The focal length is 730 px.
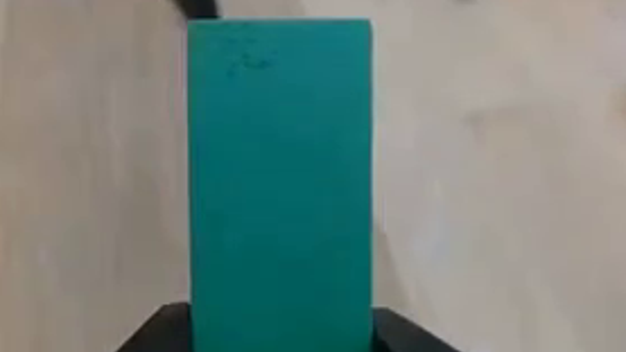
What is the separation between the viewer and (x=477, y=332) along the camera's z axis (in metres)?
0.237

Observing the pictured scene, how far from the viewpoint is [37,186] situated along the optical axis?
0.272 meters

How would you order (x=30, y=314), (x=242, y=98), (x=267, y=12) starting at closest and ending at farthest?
(x=242, y=98), (x=30, y=314), (x=267, y=12)

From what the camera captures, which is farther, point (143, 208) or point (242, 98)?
point (143, 208)

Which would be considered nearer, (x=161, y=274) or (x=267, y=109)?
(x=267, y=109)

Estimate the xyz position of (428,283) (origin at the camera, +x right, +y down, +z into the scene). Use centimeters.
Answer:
(3.7, 3.6, 24.9)

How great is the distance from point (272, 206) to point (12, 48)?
27.7 cm

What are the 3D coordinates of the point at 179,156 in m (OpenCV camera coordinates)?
(-0.053, -0.007, 0.285)

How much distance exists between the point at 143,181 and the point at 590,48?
0.199 metres

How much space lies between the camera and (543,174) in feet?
0.928

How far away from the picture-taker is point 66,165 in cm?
28.0

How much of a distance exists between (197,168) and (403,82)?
0.757ft

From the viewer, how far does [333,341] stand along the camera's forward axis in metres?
0.097

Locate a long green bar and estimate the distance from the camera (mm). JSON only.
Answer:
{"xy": [279, 274], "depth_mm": 96}

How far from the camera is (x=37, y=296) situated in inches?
9.41

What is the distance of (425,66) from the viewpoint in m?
0.324

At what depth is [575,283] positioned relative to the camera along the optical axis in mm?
251

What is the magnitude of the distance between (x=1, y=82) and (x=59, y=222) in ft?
0.298
